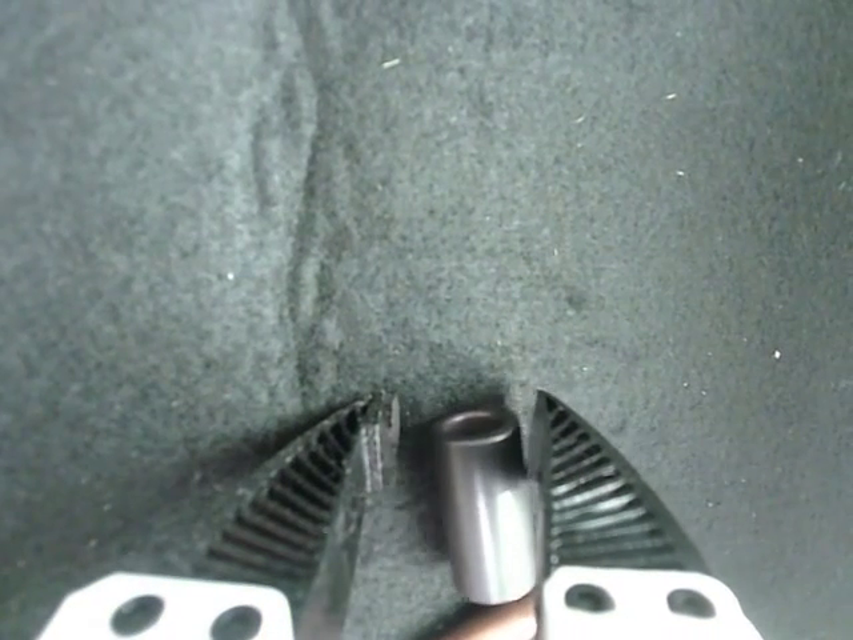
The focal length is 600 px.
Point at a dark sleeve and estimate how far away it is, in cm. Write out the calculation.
Position in the image: (479, 512)
Opposite edges: (477, 410), (503, 601)
Apparent size = sqrt((503 - 477)^2 + (601 - 410)^2) = 193 px
Physical size ≈ 4.2 cm
Depth = focal length * physical size / apparent size = 600 * 4.2 / 193 = 13.1 cm
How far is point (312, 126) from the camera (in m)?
0.120
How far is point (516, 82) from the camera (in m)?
0.136
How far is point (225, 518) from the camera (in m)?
0.090
